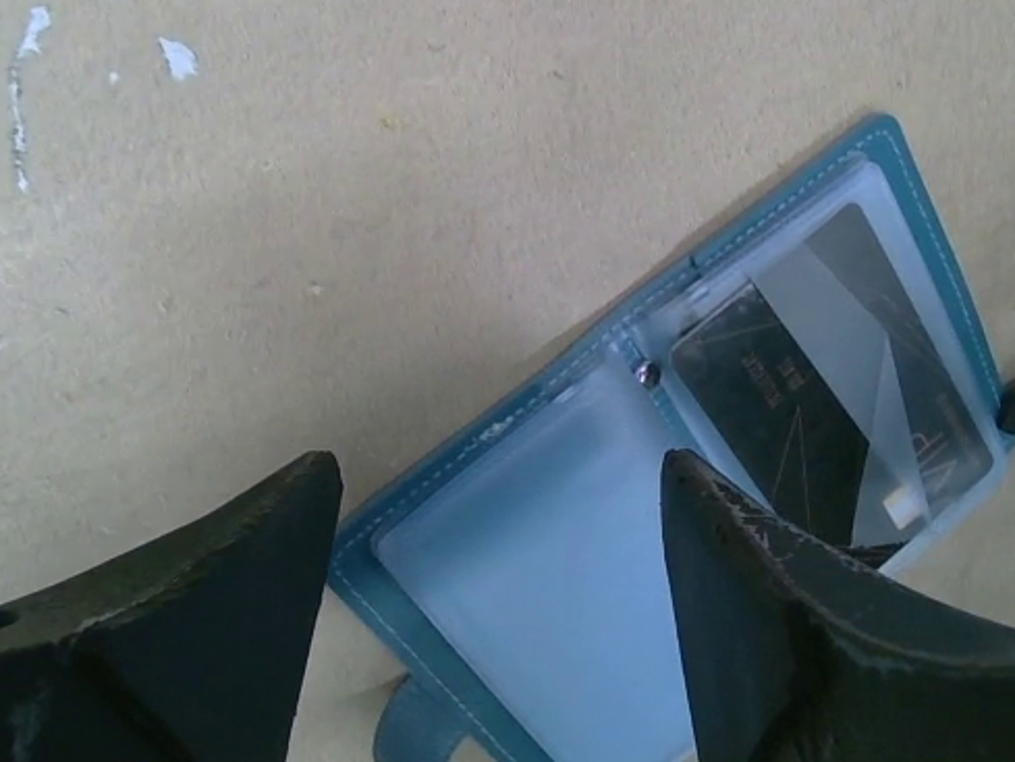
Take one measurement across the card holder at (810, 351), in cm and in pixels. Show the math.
Physical span ≈ 17.8 cm
Edge pixels: (377, 749), (964, 283)
Apparent span = sqrt((964 - 377)^2 + (749 - 283)^2) = 749 px
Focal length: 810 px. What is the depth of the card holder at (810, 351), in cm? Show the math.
Distance from the camera = focal length * physical span / apparent span = 810 * 17.8 / 749 = 19.2 cm
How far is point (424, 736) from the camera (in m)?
0.180
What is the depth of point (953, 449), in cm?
20.3
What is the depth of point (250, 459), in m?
0.158
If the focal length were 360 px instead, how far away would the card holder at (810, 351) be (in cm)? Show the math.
Distance from the camera = focal length * physical span / apparent span = 360 * 17.8 / 749 = 8.6 cm
